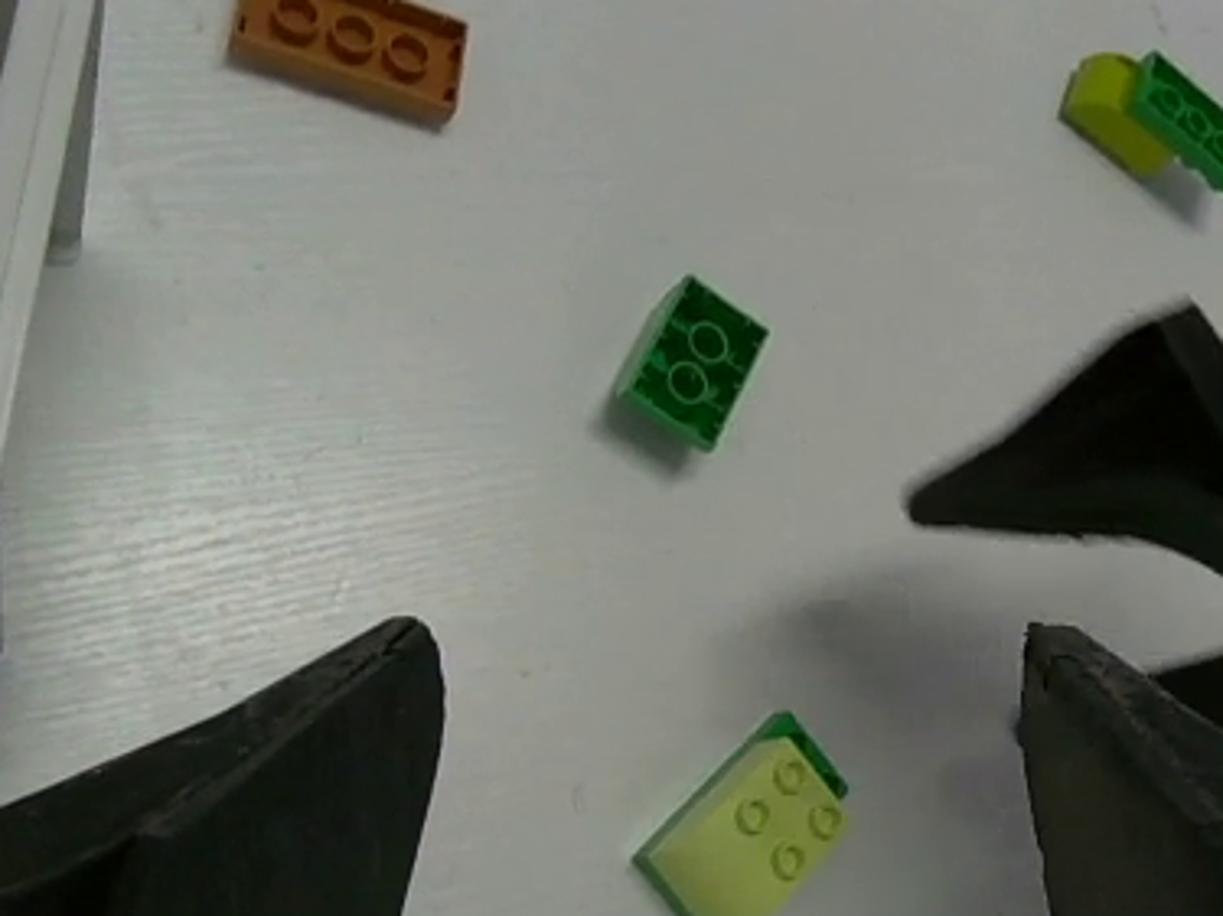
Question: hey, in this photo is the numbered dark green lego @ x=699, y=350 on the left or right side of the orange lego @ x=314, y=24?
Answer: right

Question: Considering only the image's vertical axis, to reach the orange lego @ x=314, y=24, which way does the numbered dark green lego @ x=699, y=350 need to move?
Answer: up

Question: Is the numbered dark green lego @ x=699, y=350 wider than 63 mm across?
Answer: No

